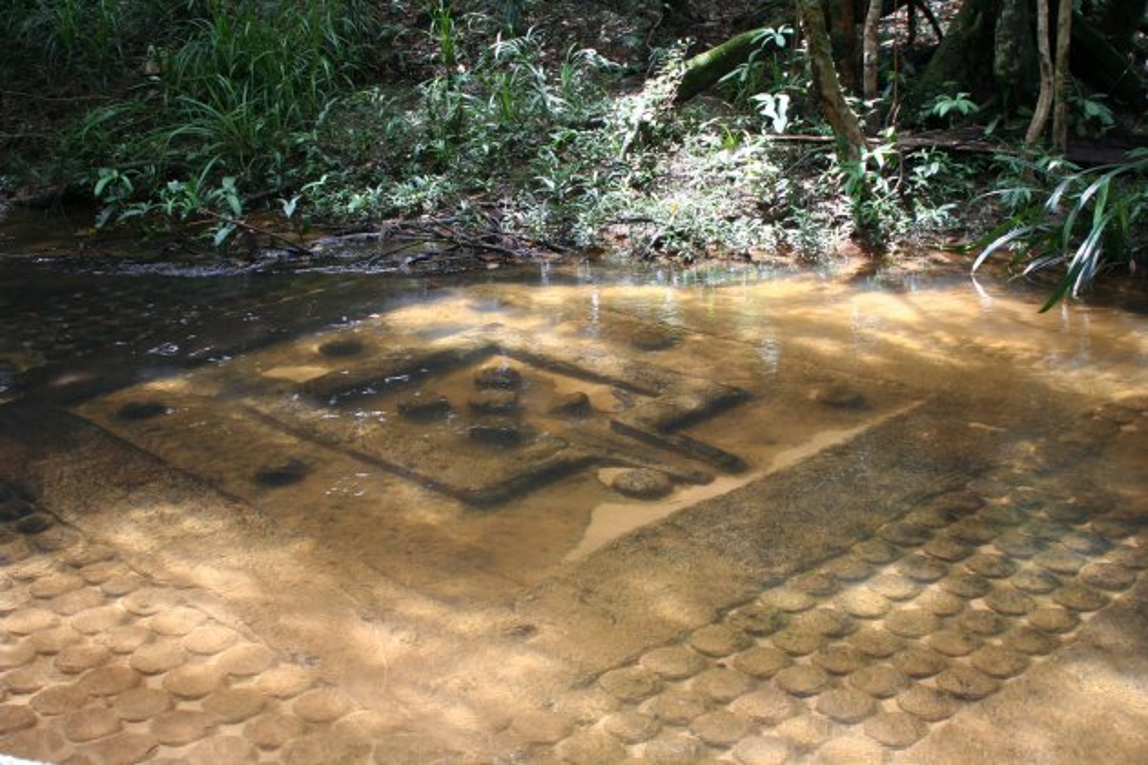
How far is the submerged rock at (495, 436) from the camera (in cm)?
333.6
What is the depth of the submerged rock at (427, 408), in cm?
354.7
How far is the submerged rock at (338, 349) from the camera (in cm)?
407.8
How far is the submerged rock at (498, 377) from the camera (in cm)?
375.2
